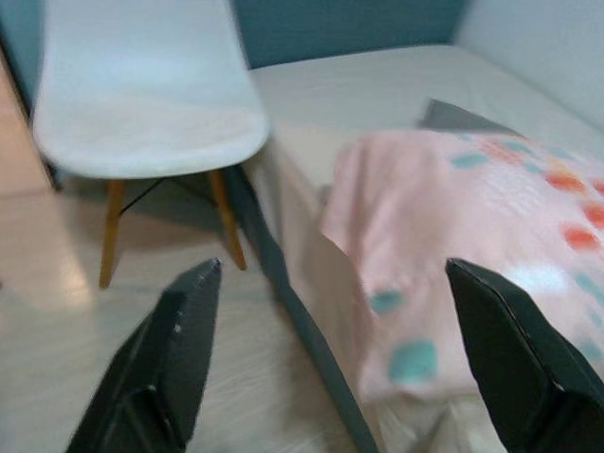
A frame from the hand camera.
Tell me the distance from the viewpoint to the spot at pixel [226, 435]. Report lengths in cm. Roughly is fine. 81 cm
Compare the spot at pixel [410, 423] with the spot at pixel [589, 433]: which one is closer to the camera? the spot at pixel [589, 433]
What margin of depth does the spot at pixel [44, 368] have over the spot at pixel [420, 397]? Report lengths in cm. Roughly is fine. 54 cm
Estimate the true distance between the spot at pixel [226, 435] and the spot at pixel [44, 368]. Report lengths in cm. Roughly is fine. 42 cm
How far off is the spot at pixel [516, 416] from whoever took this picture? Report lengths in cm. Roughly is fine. 8 cm
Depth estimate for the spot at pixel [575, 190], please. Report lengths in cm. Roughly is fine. 37 cm
